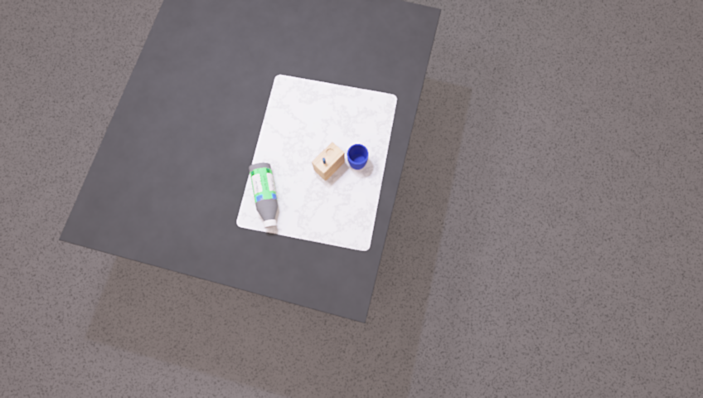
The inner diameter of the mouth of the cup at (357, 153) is 2 inches.
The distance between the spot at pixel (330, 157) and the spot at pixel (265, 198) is 7 inches.
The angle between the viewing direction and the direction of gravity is 14 deg.
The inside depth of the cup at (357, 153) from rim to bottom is 2 inches.
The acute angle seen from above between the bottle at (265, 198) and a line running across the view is 78 deg.
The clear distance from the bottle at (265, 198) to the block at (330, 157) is 4 inches.
